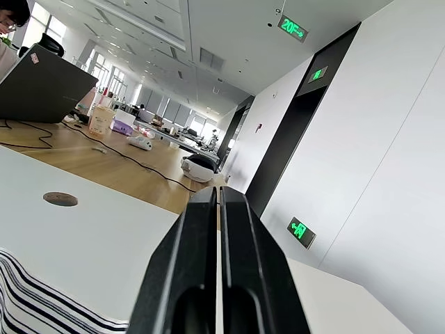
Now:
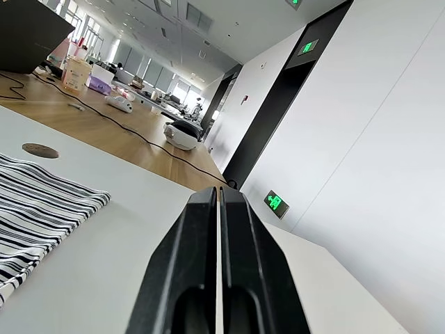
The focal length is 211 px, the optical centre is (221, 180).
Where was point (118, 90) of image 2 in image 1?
[140, 130]
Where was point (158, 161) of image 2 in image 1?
[175, 197]
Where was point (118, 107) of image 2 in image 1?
[139, 146]
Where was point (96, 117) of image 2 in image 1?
[118, 158]
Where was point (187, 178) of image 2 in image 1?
hidden
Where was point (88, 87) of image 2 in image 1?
[112, 129]
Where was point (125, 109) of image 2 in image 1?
[145, 147]
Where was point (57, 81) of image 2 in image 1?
[83, 127]
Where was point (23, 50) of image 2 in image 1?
[52, 102]
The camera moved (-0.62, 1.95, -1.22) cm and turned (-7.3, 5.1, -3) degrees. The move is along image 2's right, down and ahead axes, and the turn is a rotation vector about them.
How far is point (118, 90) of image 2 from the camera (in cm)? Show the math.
Same point in image 1: (140, 130)
Lens distortion: small
Corrected for the turn = (140, 130) rotated by (7.3, -5.1, 3) degrees = (117, 93)
Parallax in y = 93 − 90 = 3 px, too small to triangulate
Depth ≈ 127.8 cm
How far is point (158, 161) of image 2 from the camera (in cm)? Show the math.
Same point in image 1: (175, 197)
Lens distortion: small
Corrected for the turn = (175, 197) rotated by (7.3, -5.1, 3) degrees = (155, 167)
Parallax in y = 167 − 161 = 6 px, too small to triangulate
Depth ≈ 59.4 cm
